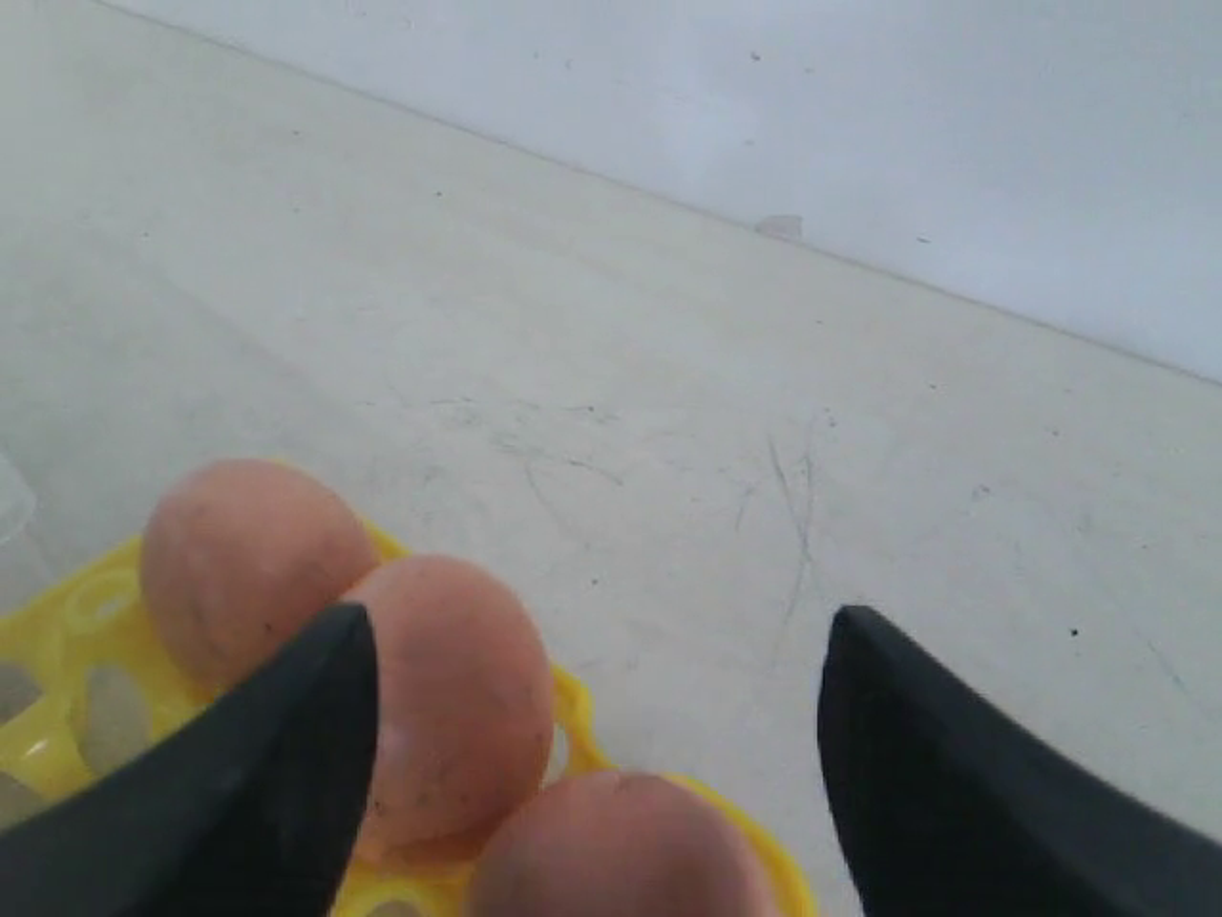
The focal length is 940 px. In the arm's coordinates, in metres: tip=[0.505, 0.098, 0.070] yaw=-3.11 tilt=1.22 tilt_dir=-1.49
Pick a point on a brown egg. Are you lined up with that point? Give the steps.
Brown egg: pixel (249, 549)
Going straight down, the gripper lands at: (619, 754)
Offset right in the image ≈ -0.069 m
Offset up in the image ≈ 0.046 m
Image right, in the arm's axes = (cos(yaw), sin(yaw)) = (cos(-3.11), sin(-3.11)) = (-1.000, -0.032)
Image up, in the arm's axes = (-sin(yaw), cos(yaw)) = (0.032, -1.000)
Move = offset right × image right + offset up × image up = -0.069 × (-1.000, -0.032) + 0.046 × (0.032, -1.000) = (0.070, -0.044) m
New position = tip + move = (0.505, 0.098) + (0.070, -0.044) = (0.575, 0.054) m
Distance to move = √(0.070² + (-0.044)²) = 0.083 m
Lined up (within 0.02 m)? 0.083 ≥ 0.02, so no
